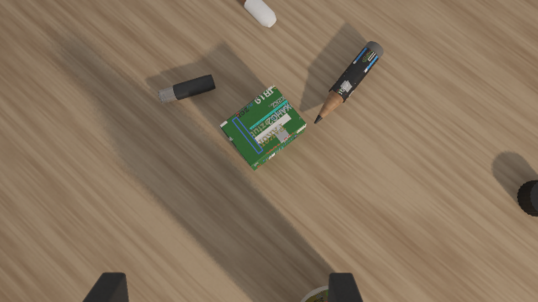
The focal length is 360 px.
What's the planar correction from the current tool axis to the box at x=263, y=127? Use a full sentence.

In the wrist camera view, aligning the jaws with the box at x=263, y=127 takes a move of 0.011 m to the right and 0.005 m up.

Report the distance the plug at x=187, y=89 lies ahead of the fingertips along the gripper's heading. Use a full sentence.

Looking down the gripper's axis, the fingertips are behind the plug at x=187, y=89 by 0.252 m.

The gripper must shift which way to line up with the plug at x=187, y=89, left or right? Use a full sentence.

The side of the gripper that the plug at x=187, y=89 is on is the left.

